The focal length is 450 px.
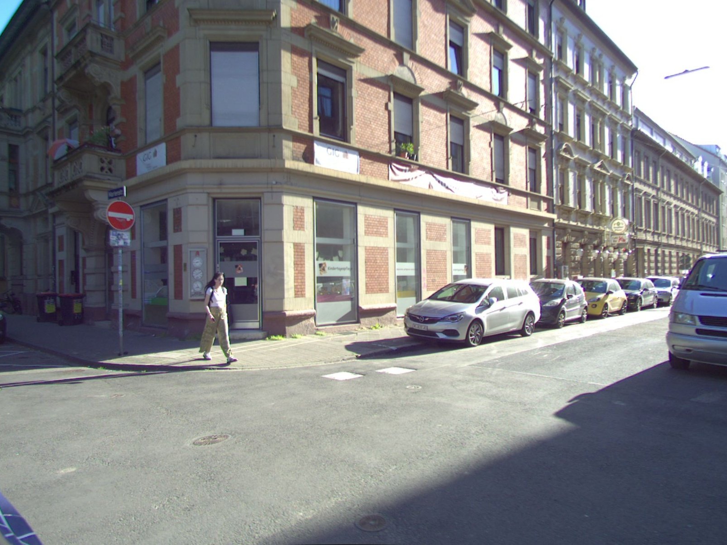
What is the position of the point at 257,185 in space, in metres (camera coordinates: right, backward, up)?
(-2.60, -11.03, 2.07)

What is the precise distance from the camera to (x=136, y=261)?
12.7 m

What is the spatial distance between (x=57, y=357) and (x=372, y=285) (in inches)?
312

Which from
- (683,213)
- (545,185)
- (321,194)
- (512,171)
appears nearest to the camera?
(321,194)

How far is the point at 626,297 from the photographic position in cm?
1936

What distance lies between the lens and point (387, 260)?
1385 cm

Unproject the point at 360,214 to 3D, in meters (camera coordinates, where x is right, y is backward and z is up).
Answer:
(-0.09, -13.07, 1.63)

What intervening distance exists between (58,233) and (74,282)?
201 centimetres

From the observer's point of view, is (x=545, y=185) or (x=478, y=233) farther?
(x=545, y=185)

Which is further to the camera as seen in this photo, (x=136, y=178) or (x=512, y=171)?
(x=512, y=171)

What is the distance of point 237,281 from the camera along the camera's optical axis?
1127cm

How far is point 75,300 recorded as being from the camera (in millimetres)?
14785

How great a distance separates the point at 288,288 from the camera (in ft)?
36.7

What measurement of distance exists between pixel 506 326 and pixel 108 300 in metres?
12.4

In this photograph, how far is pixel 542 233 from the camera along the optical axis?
21.6 meters

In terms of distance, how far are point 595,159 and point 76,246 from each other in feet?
86.8

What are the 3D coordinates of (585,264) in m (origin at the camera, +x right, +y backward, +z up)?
(12.31, -25.64, 0.43)

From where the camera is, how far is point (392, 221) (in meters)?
14.1

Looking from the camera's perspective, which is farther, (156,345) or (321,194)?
(321,194)

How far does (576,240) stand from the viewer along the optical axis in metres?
24.4

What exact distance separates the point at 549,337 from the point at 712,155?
205 feet

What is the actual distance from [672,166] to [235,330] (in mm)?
43424

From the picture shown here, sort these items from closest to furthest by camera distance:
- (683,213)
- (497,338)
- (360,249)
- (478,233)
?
(497,338) → (360,249) → (478,233) → (683,213)
